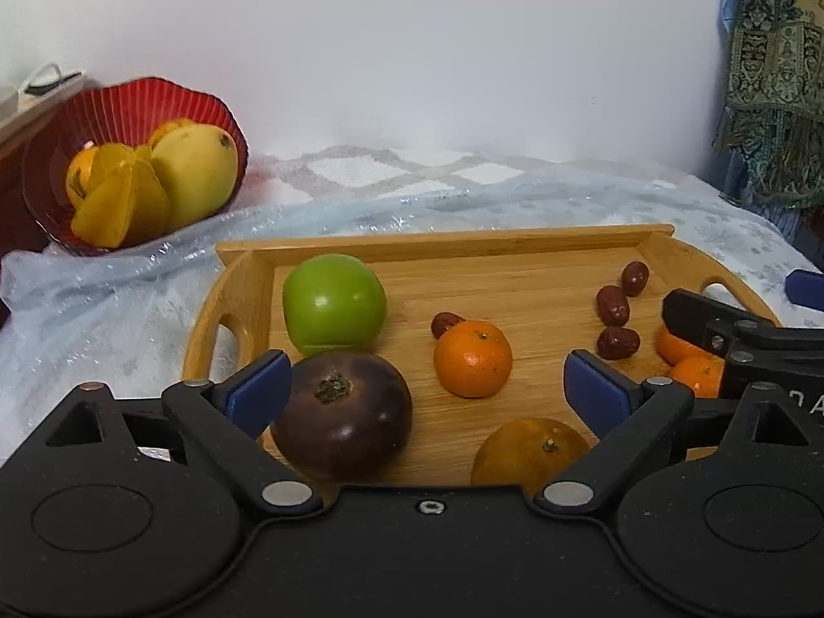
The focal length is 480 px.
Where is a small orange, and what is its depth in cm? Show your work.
Position in the image: (473, 351)
Edge pixels: (433, 359), (512, 359)
Apparent size = 512 − 433 = 79 px
Actual size ≈ 4.1 cm
Depth = focal length × actual size ÷ apparent size = 480 × 4.1 ÷ 79 = 24.9 cm
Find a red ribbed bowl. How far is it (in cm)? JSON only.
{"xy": [123, 112], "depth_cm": 40.9}
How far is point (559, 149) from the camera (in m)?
0.69
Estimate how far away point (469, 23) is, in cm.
56.9
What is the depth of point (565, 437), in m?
0.18
